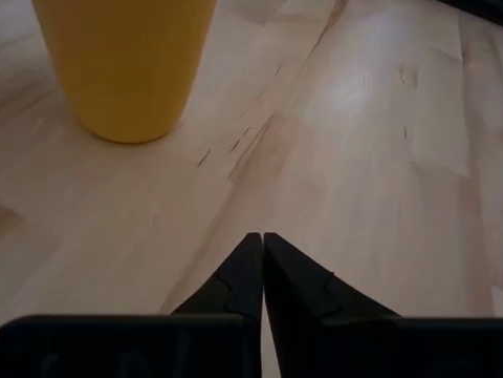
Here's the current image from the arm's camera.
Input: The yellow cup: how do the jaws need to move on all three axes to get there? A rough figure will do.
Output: It's 5 centimeters left, 6 centimeters up and 4 centimeters forward.
